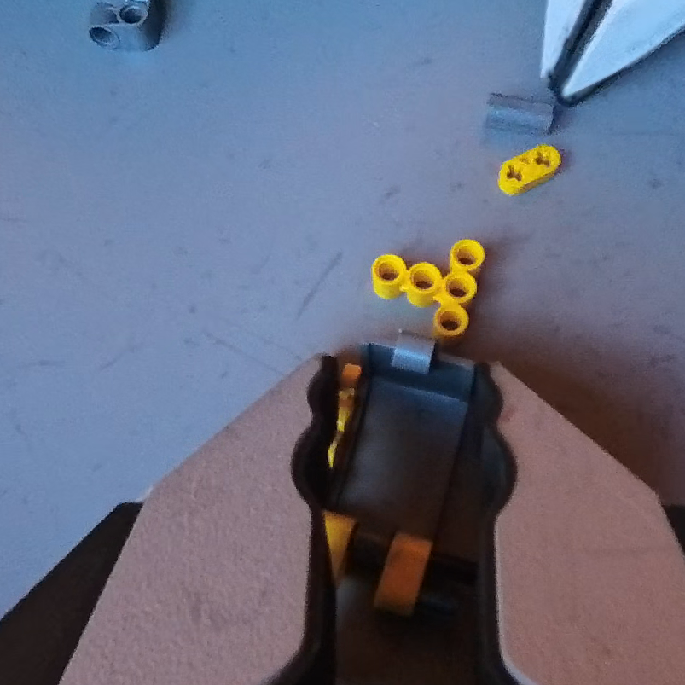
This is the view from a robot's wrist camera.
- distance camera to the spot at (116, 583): 8.1 centimeters
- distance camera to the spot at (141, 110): 18.4 centimeters
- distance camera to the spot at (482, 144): 17.5 centimeters
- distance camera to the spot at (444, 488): 14.4 centimeters
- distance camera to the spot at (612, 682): 6.4 centimeters
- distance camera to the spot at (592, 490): 9.1 centimeters
